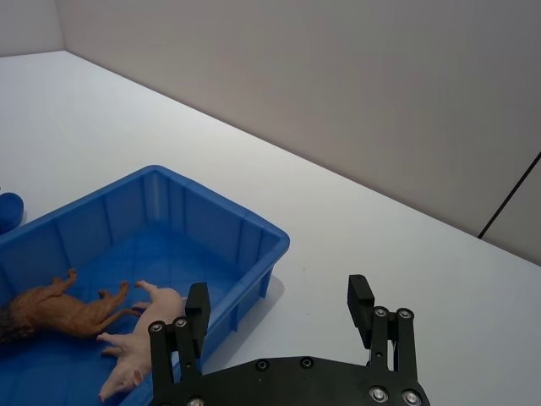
How far back from the lens is the surface at (x=231, y=112)?
around 62.8 cm
Can you tell how far the surface at (x=472, y=214) is from the camera?
around 47.3 cm
camera to the surface at (x=370, y=210) longer than camera to the surface at (x=79, y=42)?
no
